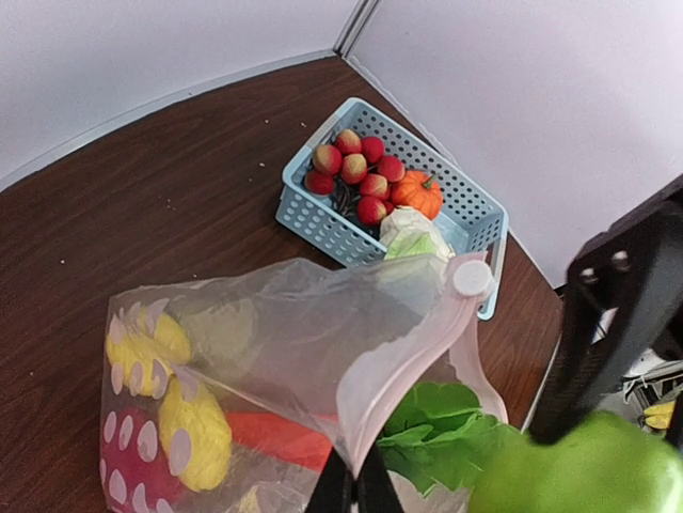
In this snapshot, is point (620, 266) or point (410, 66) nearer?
point (620, 266)

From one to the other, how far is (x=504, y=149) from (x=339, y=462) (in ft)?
2.19

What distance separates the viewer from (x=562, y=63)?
0.45m

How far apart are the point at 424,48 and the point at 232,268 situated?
53.8 cm

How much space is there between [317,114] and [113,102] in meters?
0.32

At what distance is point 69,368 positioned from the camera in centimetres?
26.7

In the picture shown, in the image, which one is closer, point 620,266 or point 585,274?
point 620,266

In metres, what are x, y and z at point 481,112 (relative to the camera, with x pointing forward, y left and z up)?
(0.598, -0.245, 0.288)

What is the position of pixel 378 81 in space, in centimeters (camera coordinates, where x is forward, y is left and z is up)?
(68.6, -5.8, 39.1)

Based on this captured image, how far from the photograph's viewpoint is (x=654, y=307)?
75mm

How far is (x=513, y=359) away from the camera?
1.685 feet

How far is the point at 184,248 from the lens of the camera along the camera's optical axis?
37.0cm

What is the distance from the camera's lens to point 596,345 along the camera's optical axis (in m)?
0.09

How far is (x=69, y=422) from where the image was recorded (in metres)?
0.25

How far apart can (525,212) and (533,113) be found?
199mm

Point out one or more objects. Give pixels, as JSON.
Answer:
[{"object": "red pepper", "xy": [278, 438]}, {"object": "zipper strip", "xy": [427, 341]}]

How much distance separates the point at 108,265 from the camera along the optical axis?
0.32 meters

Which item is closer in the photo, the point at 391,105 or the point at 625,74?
the point at 625,74
